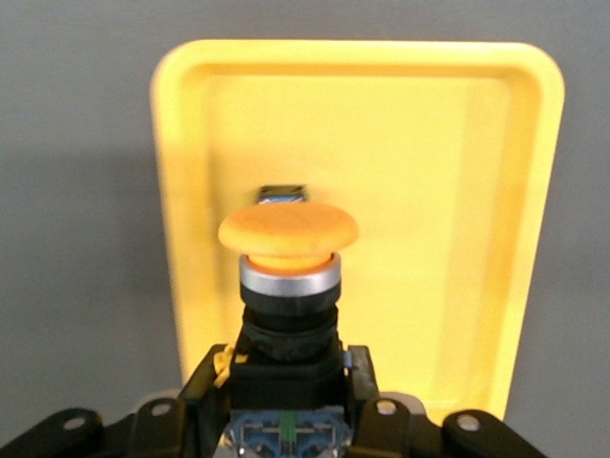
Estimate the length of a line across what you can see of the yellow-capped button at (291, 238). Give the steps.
Real size ~ 4.4 cm
Edges: (219, 238), (356, 238)
Size in pixels = 356 - 219 = 137 px
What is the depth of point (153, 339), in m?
0.41
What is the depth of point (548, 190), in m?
0.35
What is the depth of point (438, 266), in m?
0.37
